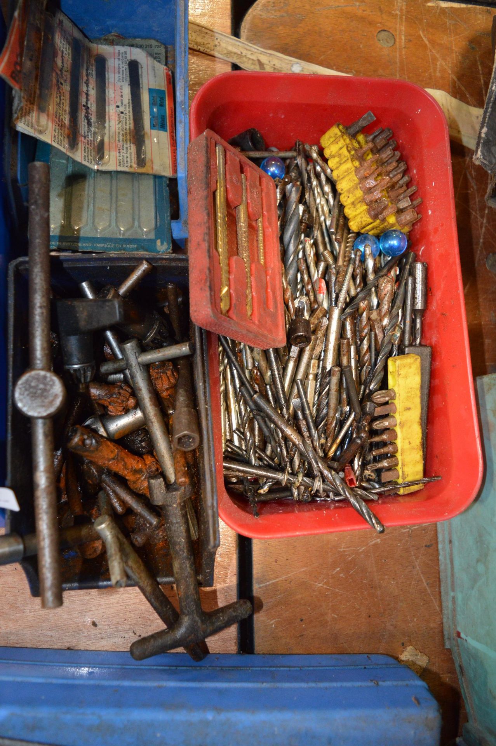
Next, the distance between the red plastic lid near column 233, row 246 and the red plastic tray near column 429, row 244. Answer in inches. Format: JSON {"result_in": 5.1}
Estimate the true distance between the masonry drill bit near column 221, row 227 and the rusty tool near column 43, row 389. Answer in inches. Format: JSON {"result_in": 4.8}
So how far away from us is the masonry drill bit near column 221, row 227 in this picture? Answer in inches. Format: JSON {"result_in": 10.9}
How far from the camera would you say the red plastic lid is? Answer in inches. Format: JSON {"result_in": 11.6}
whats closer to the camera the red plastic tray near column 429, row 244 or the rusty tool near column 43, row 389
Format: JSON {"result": "rusty tool"}
